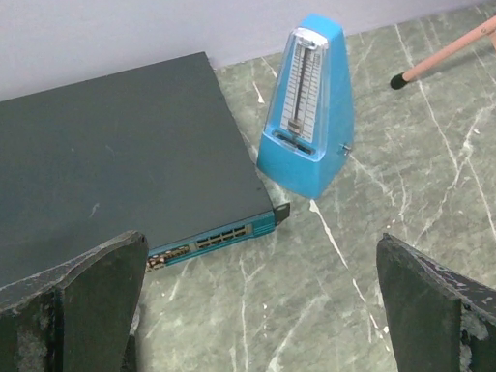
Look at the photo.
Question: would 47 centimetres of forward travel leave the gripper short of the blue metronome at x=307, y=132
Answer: No

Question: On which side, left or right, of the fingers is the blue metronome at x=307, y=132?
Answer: Right

